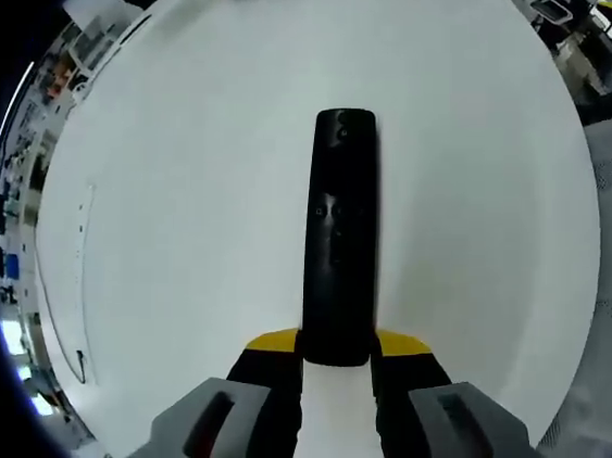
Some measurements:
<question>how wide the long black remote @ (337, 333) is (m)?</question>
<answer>About 0.036 m.</answer>
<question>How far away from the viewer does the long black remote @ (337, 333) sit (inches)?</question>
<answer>About 4.2 in.</answer>
